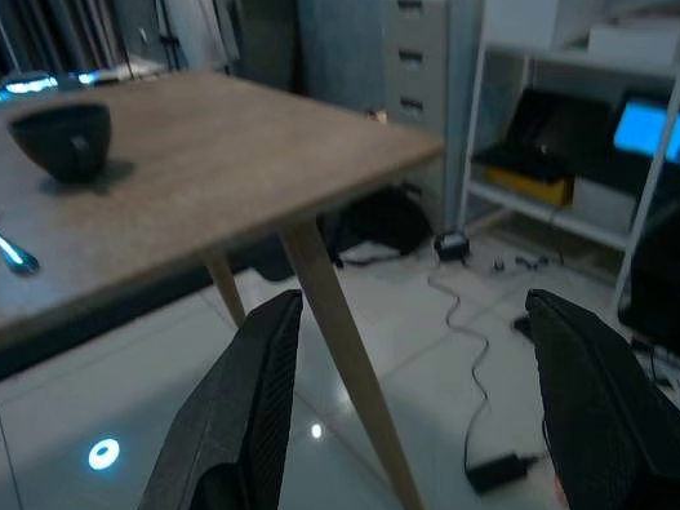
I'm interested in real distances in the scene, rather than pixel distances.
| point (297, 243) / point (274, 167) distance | 3.4 inches |
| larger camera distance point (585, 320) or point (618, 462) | Point (585, 320) |
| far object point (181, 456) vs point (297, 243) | Point (297, 243) |
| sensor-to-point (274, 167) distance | 21.4 inches |
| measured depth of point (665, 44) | 43.1 inches |
